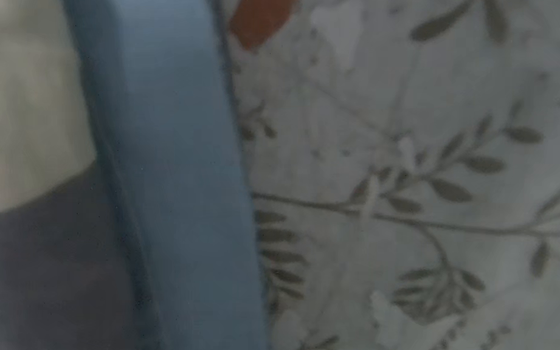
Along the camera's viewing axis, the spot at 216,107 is 6.3 centimetres out.
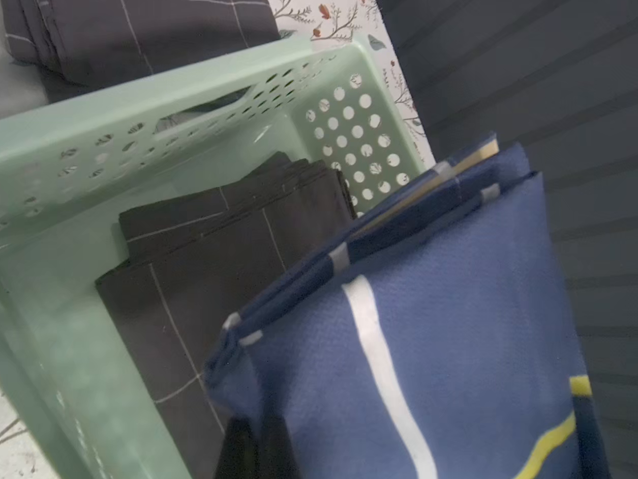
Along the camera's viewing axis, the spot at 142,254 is 17.6 centimetres out.
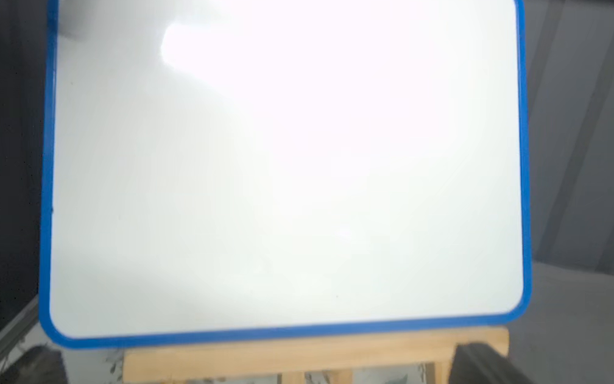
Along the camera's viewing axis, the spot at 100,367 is 30.4 centimetres out.
